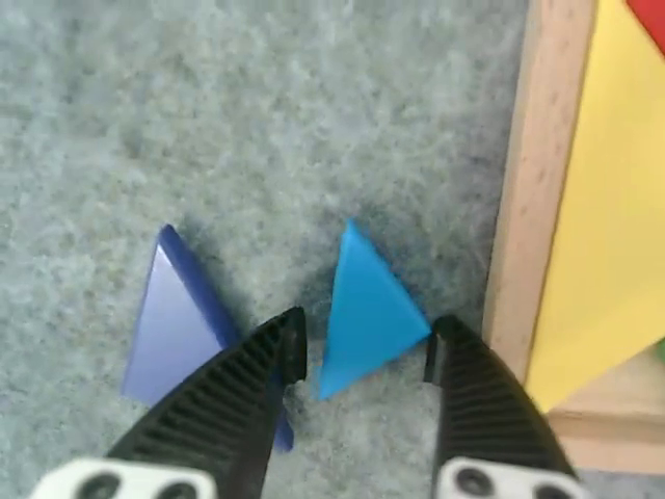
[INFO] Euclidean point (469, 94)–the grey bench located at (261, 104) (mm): 52
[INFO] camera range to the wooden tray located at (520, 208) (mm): 111
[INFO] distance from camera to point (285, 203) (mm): 129
